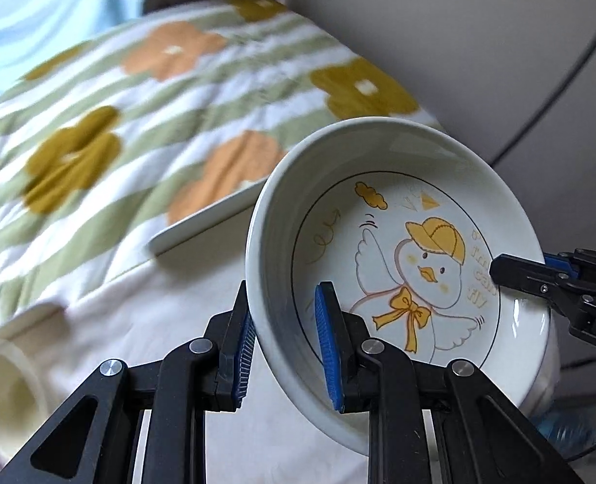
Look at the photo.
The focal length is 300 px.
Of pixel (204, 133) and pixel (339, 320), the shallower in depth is pixel (339, 320).
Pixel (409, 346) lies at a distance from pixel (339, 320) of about 63 millimetres.
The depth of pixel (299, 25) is 808 millimetres.
